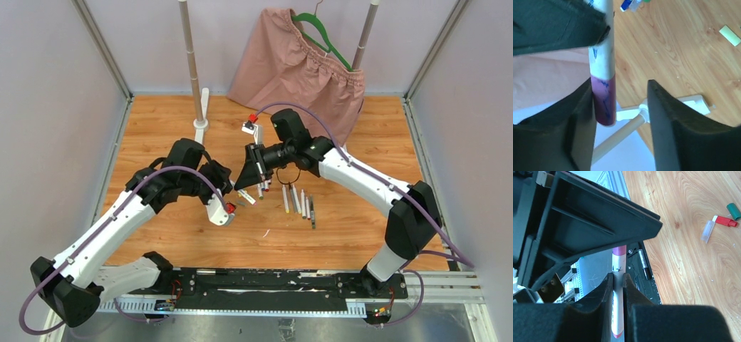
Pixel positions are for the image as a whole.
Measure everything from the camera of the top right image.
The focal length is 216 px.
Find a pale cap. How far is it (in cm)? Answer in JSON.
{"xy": [729, 35], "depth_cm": 29.3}
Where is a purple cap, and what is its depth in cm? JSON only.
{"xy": [604, 99], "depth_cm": 11.3}
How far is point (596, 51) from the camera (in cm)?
10.0
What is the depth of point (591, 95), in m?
0.11
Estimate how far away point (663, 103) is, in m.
0.10
